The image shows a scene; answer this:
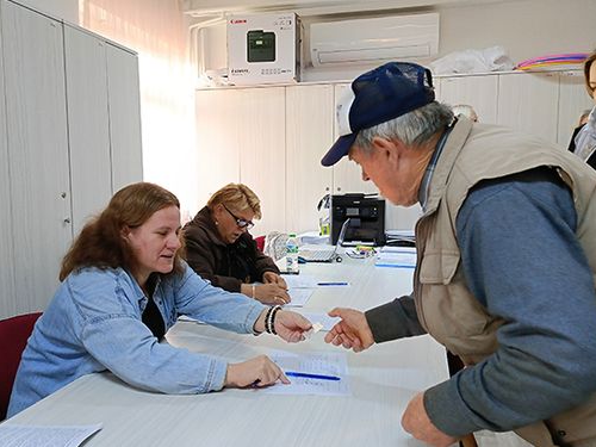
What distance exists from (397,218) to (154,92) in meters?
2.23

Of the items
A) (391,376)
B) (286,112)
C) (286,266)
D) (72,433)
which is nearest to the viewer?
(72,433)

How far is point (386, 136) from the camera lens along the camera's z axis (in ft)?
3.21

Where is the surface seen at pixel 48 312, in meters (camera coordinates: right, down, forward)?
(-0.69, 0.25, 1.50)

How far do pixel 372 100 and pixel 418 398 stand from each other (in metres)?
0.54

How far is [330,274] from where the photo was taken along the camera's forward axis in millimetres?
2820

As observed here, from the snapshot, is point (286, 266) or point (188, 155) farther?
point (188, 155)

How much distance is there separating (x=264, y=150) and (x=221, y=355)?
10.9 feet

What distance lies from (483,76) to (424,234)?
372cm

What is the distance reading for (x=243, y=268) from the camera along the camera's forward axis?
282cm

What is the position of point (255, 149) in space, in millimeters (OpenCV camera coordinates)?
(-371, -647, 4800)

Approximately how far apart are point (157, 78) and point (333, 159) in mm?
3754

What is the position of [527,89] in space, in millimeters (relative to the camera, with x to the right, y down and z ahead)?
(1755, -1022, 4250)

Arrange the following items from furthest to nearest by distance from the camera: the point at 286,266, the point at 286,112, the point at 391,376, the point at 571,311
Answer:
the point at 286,112
the point at 286,266
the point at 391,376
the point at 571,311

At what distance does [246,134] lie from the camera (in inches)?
189

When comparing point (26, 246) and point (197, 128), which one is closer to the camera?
point (26, 246)

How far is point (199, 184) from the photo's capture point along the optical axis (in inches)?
195

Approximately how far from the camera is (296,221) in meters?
4.81

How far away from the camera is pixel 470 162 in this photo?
35.4 inches

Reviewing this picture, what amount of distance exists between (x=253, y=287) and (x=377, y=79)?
1.49 meters

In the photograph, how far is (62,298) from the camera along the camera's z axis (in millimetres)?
1458

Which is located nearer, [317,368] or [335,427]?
[335,427]

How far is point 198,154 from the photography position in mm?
4908
